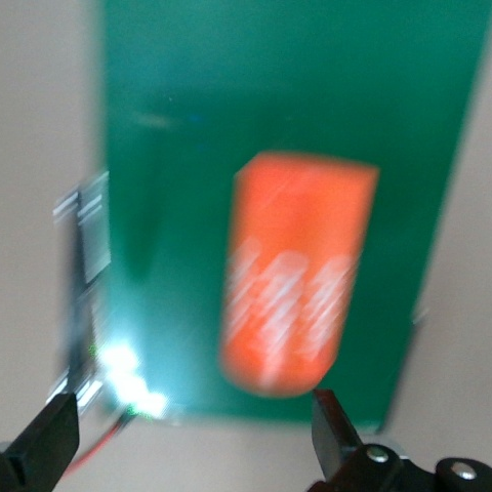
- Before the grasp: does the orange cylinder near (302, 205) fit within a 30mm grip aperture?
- No
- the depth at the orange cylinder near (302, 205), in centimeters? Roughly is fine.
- About 15cm
